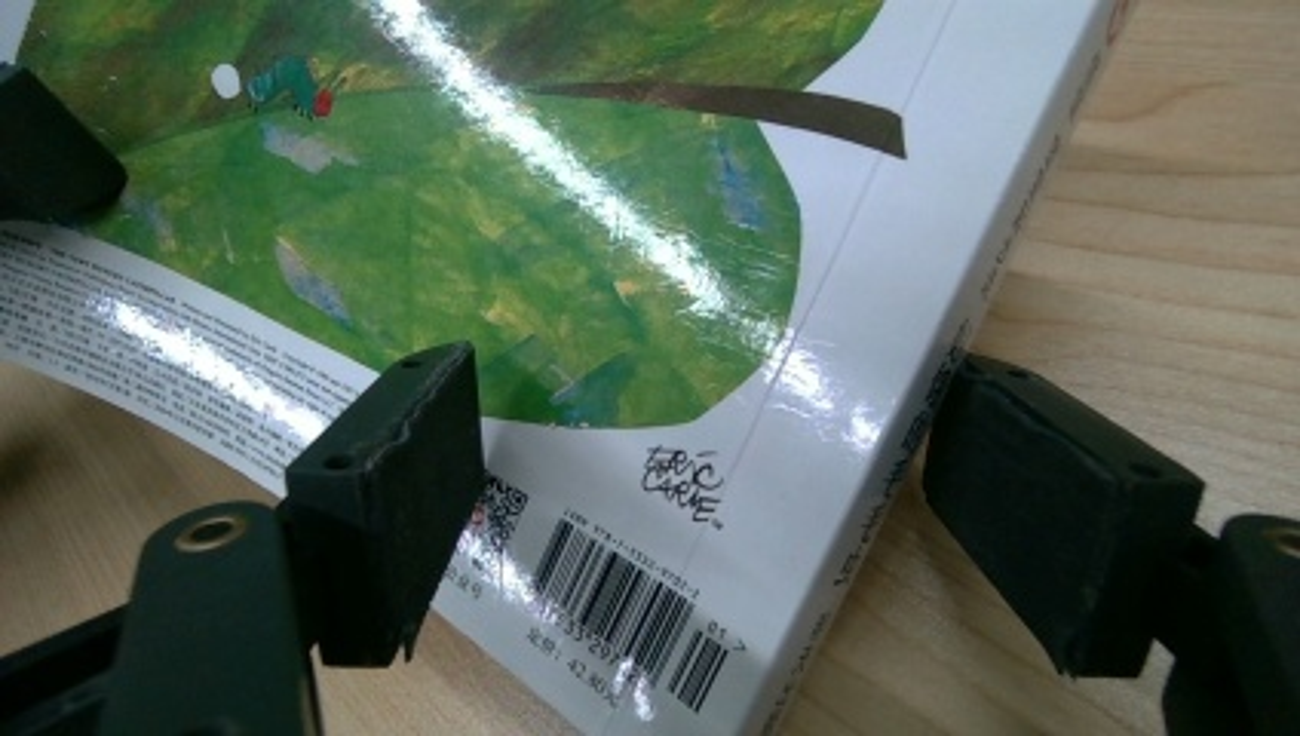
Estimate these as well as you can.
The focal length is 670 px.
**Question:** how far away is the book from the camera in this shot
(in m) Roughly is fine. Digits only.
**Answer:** 0.09

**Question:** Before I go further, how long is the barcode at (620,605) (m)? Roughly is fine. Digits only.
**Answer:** 0.02

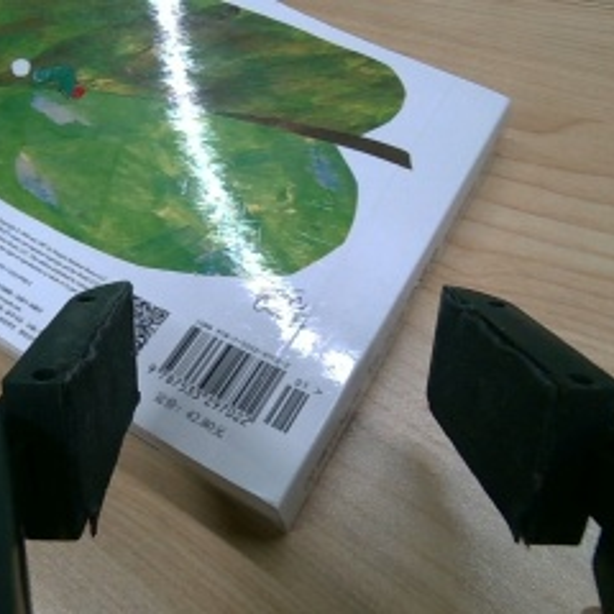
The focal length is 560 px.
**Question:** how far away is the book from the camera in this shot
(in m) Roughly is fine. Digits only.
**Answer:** 0.15

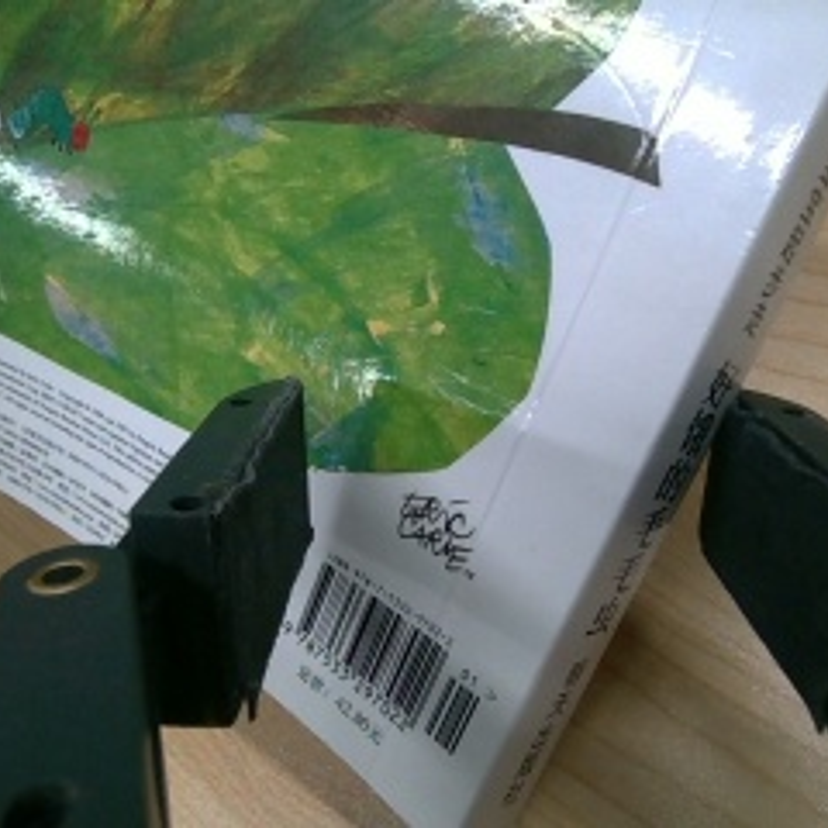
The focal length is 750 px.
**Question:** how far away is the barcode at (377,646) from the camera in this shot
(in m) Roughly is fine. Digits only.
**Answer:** 0.09

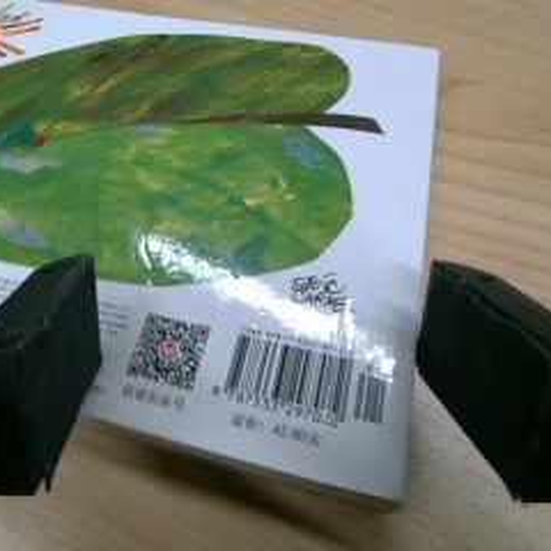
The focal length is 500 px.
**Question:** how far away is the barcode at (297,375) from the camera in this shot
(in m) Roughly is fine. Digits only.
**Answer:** 0.09

